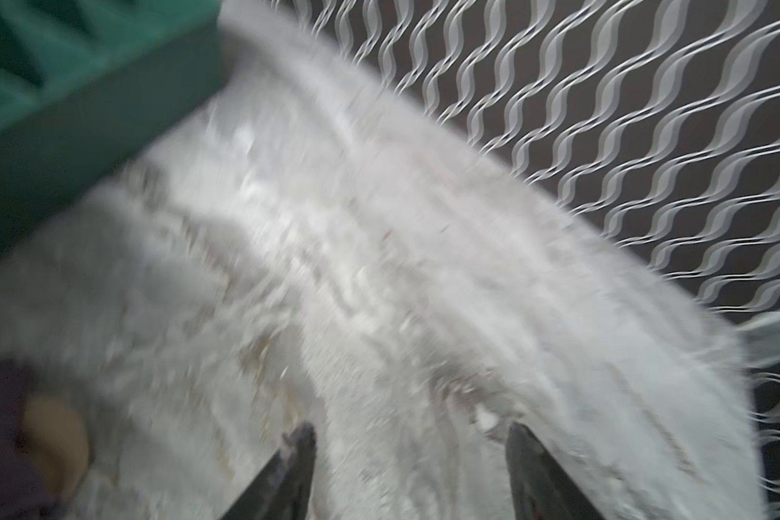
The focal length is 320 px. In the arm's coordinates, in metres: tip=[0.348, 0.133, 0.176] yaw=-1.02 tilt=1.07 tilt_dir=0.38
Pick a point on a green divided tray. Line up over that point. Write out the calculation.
Green divided tray: at (102, 42)
Spot straight below the gripper: (336, 472)
Offset right in the picture ≈ -0.266 m
Offset up in the picture ≈ 0.327 m
Picture right, in the arm's axes = (cos(yaw), sin(yaw)) = (cos(-1.02), sin(-1.02)) = (0.523, -0.852)
Picture up, in the arm's axes = (-sin(yaw), cos(yaw)) = (0.852, 0.523)
Move = offset right × picture right + offset up × picture up = -0.266 × (0.523, -0.852) + 0.327 × (0.852, 0.523) = (0.139, 0.398) m
Target = tip + move = (0.348, 0.133) + (0.139, 0.398) = (0.487, 0.531) m
Distance to move = √(0.139² + 0.398²) = 0.422 m
Lined up to begin with (within 0.02 m)? 0.422 ≥ 0.02, so no
